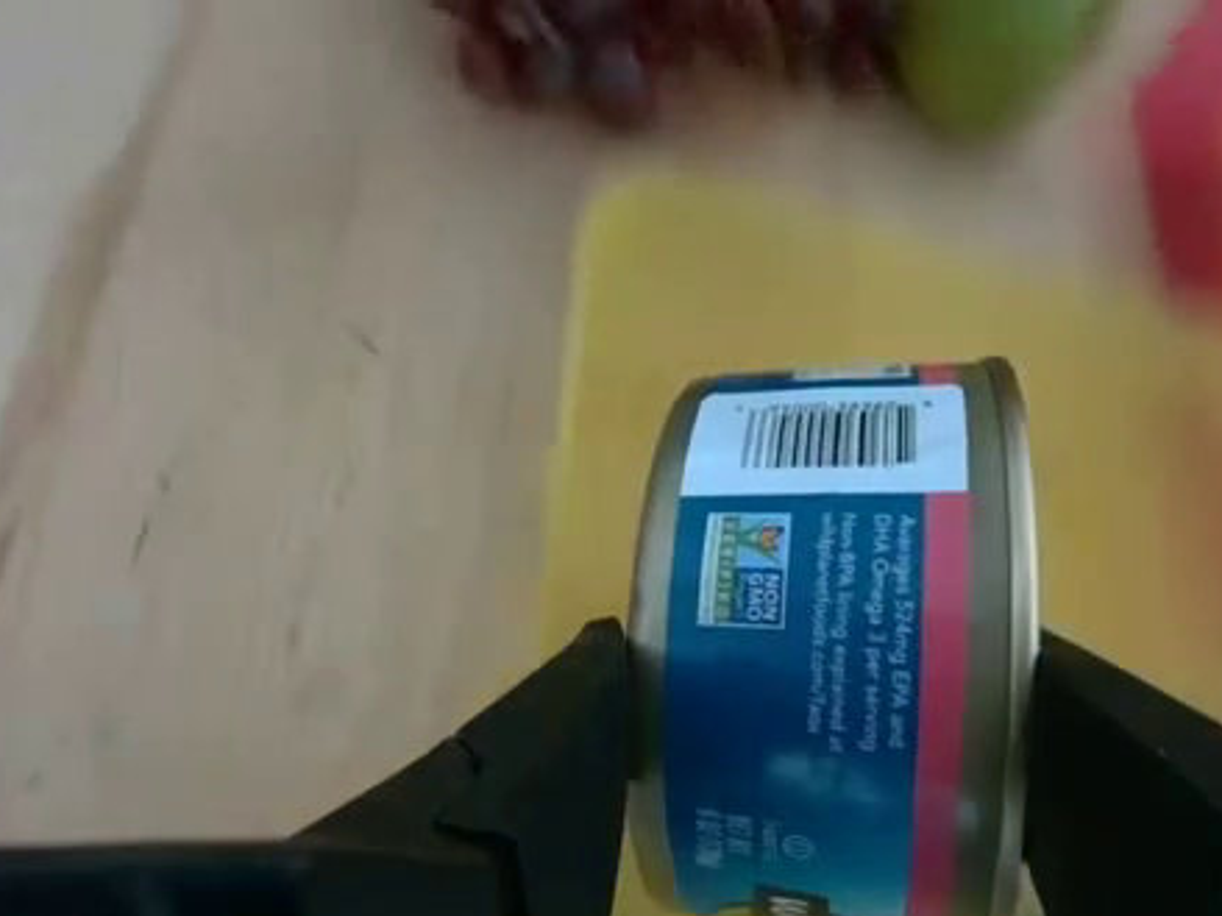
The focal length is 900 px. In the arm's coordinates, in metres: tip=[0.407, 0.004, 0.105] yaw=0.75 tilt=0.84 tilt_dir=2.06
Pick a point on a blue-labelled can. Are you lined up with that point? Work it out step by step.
Blue-labelled can: pixel (844, 655)
Where the gripper would land if lowered straight down: (811, 656)
Offset right in the picture ~ -0.003 m
Offset up in the picture ~ -0.004 m
Picture right, in the arm's axes = (cos(yaw), sin(yaw)) = (cos(0.75), sin(0.75)) = (0.732, 0.682)
Picture up, in the arm's axes = (-sin(yaw), cos(yaw)) = (-0.682, 0.732)
Move = offset right * picture right + offset up * picture up = -0.003 * (0.732, 0.682) + (-0.004) * (-0.682, 0.732) = (0.001, -0.005) m
Target = tip + move = (0.407, 0.004) + (0.001, -0.005) = (0.408, -0.001) m
Length of the move = sqrt(0.001**2 + (-0.005)**2) = 0.005 m
Lined up (within 0.02 m)? 0.005 < 0.02, so yes
